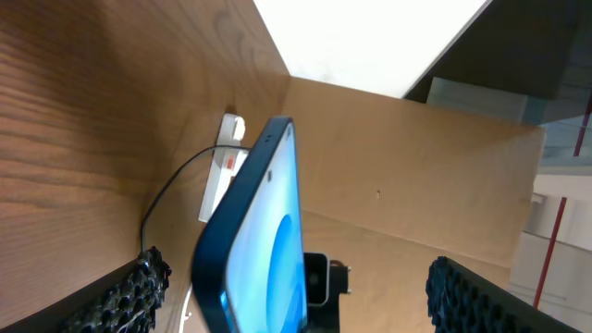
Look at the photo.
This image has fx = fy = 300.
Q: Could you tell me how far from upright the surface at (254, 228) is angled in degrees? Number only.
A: 79
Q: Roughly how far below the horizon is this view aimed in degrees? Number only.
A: 7
